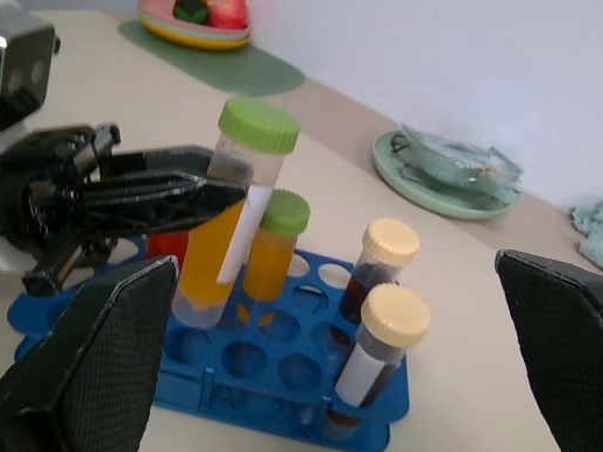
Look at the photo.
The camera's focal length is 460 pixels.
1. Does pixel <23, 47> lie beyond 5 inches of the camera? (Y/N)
Y.
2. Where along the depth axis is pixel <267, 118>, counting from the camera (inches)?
7.7 inches.
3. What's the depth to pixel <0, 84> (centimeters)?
15.7 centimeters.
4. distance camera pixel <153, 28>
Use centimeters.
75.1 centimeters.
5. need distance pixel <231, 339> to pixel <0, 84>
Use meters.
0.181 meters.
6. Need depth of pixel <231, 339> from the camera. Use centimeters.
27.9 centimeters.
